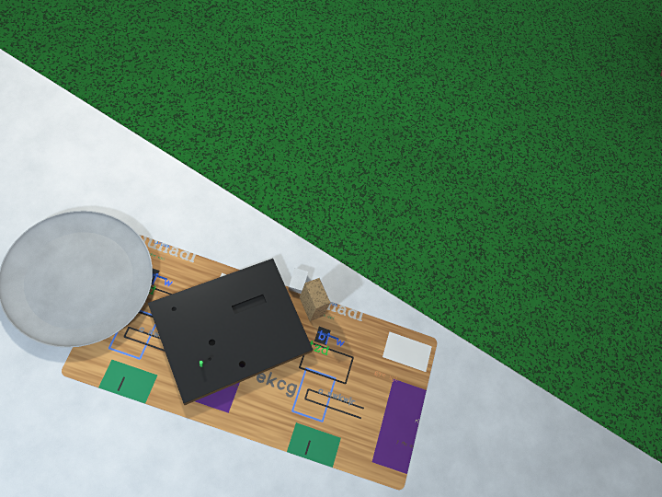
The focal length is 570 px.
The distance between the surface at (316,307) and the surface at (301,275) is 90 mm.
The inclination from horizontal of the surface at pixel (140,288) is 22°.
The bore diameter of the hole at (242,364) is 10 mm.
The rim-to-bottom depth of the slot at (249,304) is 7 mm.
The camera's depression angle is 65°.
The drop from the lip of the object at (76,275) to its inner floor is 15 mm.
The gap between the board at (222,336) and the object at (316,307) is 17 mm.
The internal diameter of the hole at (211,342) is 10 mm.
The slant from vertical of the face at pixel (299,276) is 90°.
